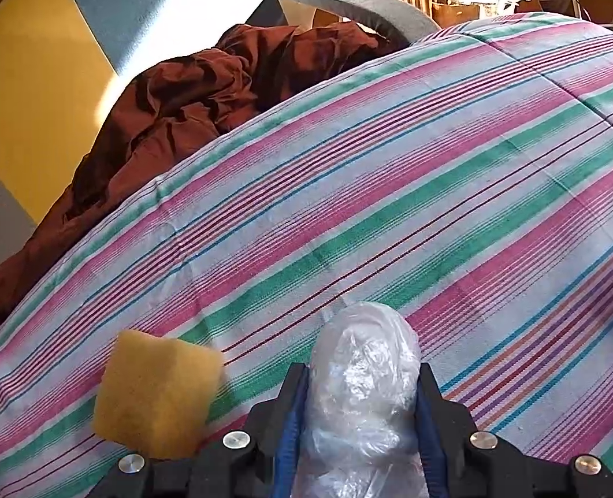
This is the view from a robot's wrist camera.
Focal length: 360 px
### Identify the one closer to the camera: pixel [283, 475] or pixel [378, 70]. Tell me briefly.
Should be pixel [283, 475].

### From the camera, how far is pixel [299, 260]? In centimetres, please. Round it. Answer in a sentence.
The camera is 21 cm from pixel [299, 260].

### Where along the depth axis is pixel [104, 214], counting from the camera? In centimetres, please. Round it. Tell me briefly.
Looks like 31 cm.

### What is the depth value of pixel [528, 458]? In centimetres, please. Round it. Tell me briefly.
6 cm from the camera.

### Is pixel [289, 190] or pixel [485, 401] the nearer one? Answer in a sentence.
The closer one is pixel [485, 401].

